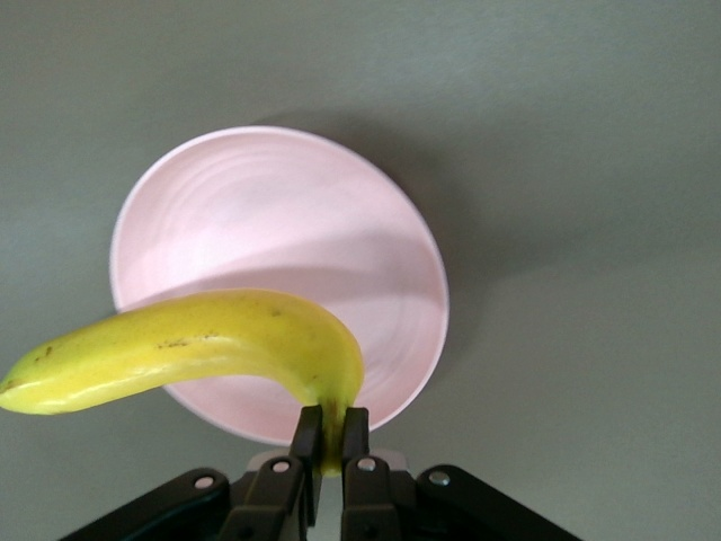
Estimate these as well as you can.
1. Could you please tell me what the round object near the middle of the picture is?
It is a pink plate or shallow dish.
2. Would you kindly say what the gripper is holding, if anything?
The gripper is holding a yellow banana by its stem.
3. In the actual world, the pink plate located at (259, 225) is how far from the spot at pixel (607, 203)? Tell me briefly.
From the pink plate located at (259, 225) to the spot at pixel (607, 203) it is 0.191 meters.
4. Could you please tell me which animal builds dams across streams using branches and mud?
The beaver.
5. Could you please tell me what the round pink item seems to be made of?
It seems to be made of plastic or a similar smooth, hard material.
